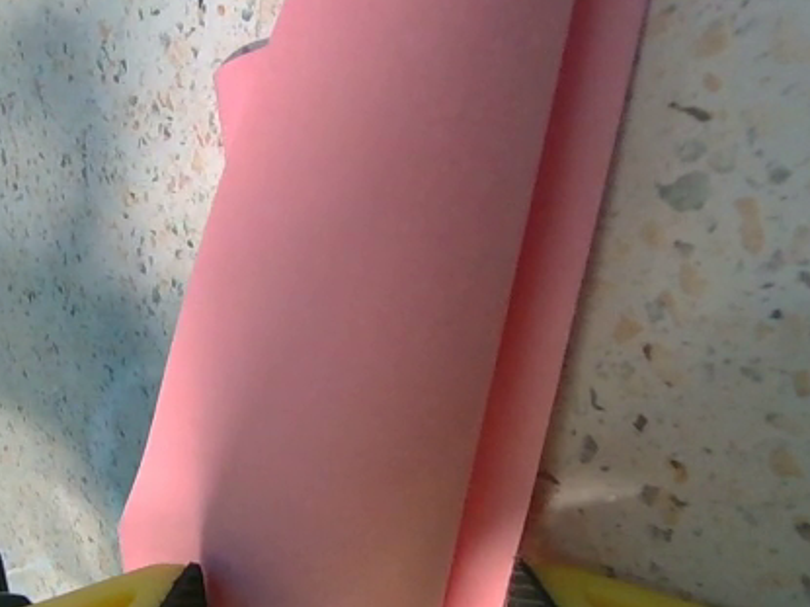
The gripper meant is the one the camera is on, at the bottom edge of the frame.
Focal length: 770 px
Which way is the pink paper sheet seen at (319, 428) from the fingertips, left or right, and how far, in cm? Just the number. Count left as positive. 0.4
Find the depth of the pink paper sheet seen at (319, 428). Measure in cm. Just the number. 8.7
